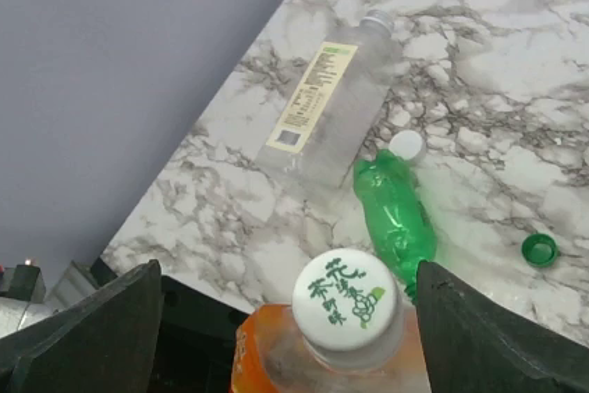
### The slim green bottle seen at (394, 215) gets reached by a sideways scan starting at the image centre if the scan goes which way, right or left?
right

### Where would you grab the loose dark green cap seen at (539, 248), its left or right side, to pull it out toward the nearest side edge of the image?
right

### Someone behind the camera has a finger on the loose dark green cap seen at (539, 248). Should I tell them to slide it right or left to reach the slim green bottle seen at (394, 215)?
left

